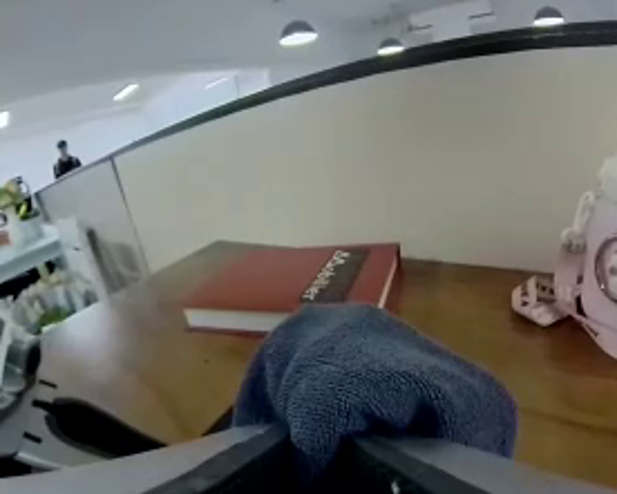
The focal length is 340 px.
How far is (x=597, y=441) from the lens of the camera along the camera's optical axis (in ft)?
0.517

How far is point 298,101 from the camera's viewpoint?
0.487m

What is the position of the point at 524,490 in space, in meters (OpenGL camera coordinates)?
(0.049, -0.055, -0.057)

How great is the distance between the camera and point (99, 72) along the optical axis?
3.644 metres

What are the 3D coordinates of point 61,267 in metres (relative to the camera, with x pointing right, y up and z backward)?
(-1.062, -0.080, -1.265)

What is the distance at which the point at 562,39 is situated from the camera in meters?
0.260

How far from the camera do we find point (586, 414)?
179 mm

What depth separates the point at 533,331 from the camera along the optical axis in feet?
0.896

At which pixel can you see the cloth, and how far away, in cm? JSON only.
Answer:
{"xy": [372, 381], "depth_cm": 9.4}

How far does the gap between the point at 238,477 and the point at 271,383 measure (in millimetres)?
36

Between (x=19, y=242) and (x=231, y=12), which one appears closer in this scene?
(x=19, y=242)

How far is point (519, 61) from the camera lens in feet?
0.962

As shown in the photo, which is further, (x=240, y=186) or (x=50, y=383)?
(x=240, y=186)

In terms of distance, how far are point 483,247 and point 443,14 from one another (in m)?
6.063

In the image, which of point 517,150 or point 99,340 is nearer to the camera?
point 517,150

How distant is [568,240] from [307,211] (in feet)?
1.255

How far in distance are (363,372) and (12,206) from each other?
193.4cm

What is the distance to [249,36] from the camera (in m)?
4.678
